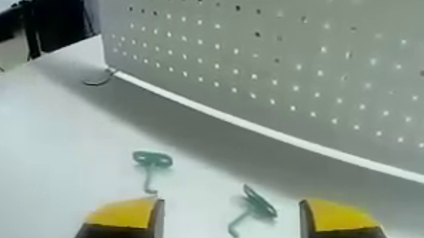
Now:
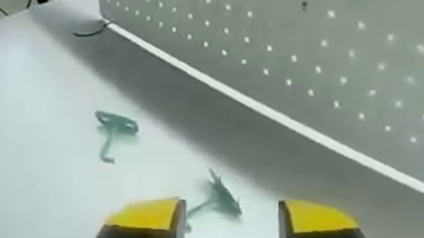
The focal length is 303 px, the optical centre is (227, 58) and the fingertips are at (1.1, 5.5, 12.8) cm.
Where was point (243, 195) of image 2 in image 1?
[273, 204]
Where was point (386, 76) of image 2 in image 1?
[372, 92]
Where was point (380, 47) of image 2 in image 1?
[365, 70]
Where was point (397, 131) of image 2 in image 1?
[386, 135]
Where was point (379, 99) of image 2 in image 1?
[368, 111]
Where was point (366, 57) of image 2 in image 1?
[354, 79]
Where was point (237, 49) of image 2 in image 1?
[246, 85]
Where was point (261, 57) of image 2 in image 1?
[267, 90]
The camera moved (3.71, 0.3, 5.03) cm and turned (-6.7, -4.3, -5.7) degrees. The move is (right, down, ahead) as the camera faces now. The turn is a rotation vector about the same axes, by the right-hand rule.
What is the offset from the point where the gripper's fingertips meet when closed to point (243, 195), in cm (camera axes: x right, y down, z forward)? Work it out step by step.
Match in image 1: (273, 204)
Lens distortion: large, but it has little effect on this depth
Corrected for the turn = (273, 204) rotated by (6.7, 4.3, 5.7) degrees = (281, 169)
Parallax in x = 281 - 243 = 38 px
Pixels from centre = 281 - 227 = 54 px
Depth = (focal length × move right - pixels from centre × move ahead) / parallax = (303 × 3.71 - 54 × 5.03) / 38 = (1124.13 - 271.62) / 38 = 852.51 / 38 = 22.4 cm
Right of the camera ≈ 1.3 cm
Down from the camera ≈ 11.0 cm
Offset = (right, down, depth) - fingertips = (1.3, 11.0, 22.4) - (1.1, 5.5, 12.8) = (0.2, 5.5, 9.6) cm
Between the fingers? no
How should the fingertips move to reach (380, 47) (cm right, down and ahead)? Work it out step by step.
Match in image 1: (365, 70)
Lens distortion: large, but it has little effect on this depth
Corrected for the turn = (365, 70) rotated by (6.7, 4.3, 5.7) degrees = (393, 50)
Parallax in x = 393 - 380 = 13 px
Pixels from centre = 393 - 227 = 166 px
Depth = (focal length × move right - pixels from centre × move ahead) / parallax = (303 × 3.71 - 166 × 5.03) / 13 = (1124.13 - 834.98) / 13 = 289.15 / 13 = 22.2 cm
Right of the camera ≈ 12.4 cm
Down from the camera ≈ -0.8 cm
Offset = (right, down, depth) - fingertips = (12.4, -0.8, 22.2) - (1.1, 5.5, 12.8) = (11.3, -6.3, 9.4) cm
Between the fingers? no
